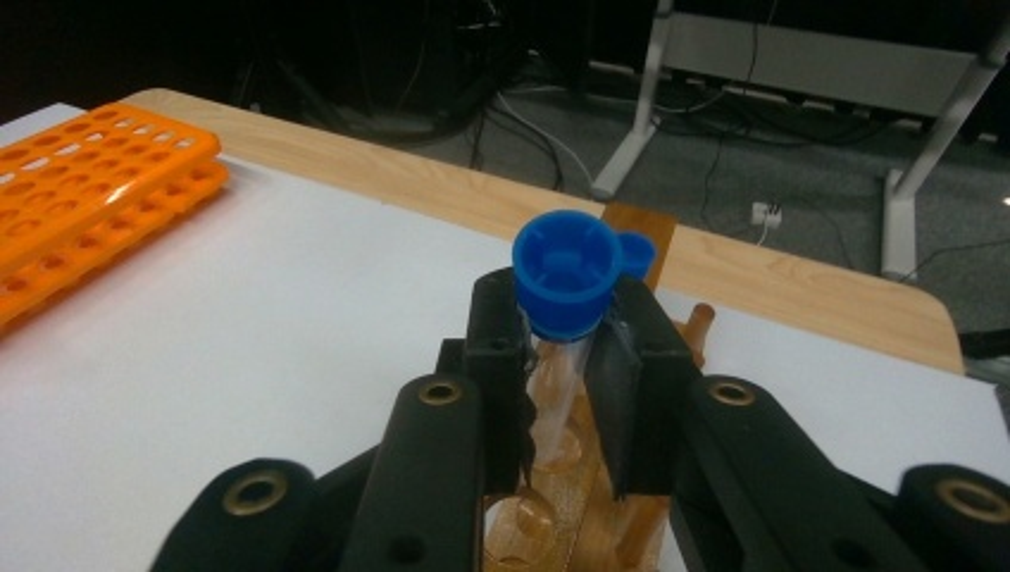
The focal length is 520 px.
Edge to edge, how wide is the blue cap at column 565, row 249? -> 1.5 centimetres
